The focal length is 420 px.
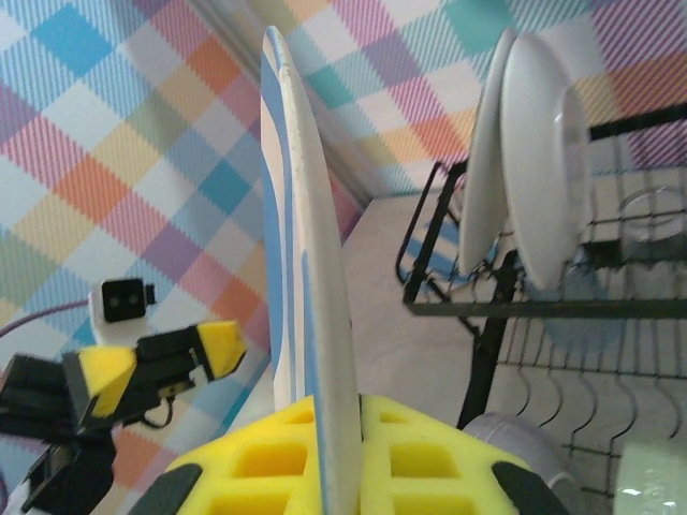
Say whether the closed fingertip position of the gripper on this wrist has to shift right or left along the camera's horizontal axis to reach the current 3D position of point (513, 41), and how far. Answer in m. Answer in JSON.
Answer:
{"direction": "right", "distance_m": 0.117}

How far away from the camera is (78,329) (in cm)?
71.2

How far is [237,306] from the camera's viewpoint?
903 mm

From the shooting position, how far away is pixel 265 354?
95.2cm

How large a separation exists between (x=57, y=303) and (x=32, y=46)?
412 millimetres

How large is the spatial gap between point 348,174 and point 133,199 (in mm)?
507

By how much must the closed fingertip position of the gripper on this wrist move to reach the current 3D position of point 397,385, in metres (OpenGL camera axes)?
(0.091, -0.163, -0.565)

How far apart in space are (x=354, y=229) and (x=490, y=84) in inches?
30.53

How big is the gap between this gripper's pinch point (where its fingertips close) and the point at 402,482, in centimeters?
3.4

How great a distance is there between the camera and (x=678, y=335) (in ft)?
1.47

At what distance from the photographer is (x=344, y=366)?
0.07 m

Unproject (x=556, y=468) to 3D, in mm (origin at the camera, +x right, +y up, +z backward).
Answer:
(185, -178, -354)

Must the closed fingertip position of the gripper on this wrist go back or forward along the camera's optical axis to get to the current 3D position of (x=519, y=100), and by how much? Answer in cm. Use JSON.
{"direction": "forward", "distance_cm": 17.3}

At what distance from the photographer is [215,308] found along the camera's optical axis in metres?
0.87

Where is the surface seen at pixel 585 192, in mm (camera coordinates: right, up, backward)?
(200, 54, -339)

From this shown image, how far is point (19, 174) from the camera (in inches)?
25.85

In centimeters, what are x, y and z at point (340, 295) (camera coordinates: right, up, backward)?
(0.0, -0.6, -6.9)

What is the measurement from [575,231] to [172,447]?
0.82 m

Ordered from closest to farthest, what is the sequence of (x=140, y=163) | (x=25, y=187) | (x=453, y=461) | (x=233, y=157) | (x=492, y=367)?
(x=453, y=461), (x=492, y=367), (x=25, y=187), (x=140, y=163), (x=233, y=157)

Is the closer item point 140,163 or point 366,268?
point 140,163

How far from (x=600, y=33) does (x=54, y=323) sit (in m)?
0.91

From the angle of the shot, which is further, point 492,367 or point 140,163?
point 140,163

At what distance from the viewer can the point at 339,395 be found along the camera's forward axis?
0.211 feet

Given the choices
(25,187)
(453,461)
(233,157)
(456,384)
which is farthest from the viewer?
(233,157)

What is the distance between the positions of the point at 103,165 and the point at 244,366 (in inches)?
19.06

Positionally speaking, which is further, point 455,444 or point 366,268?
point 366,268

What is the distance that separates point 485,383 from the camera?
0.52 metres
